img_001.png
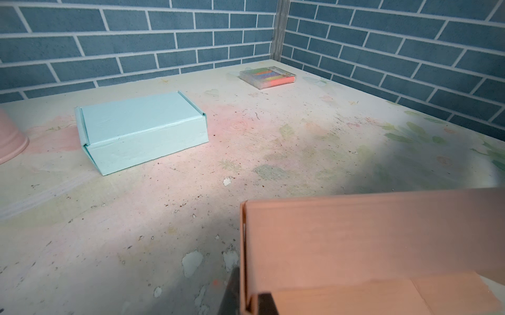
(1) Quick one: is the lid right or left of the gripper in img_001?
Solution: left
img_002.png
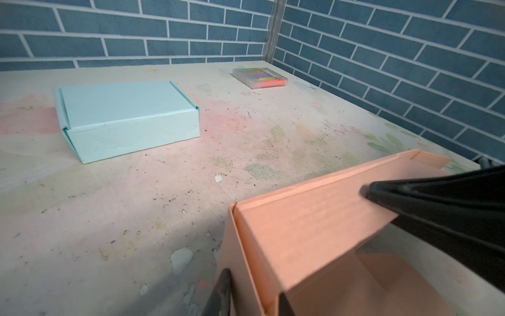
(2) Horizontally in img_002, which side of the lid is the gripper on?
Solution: right
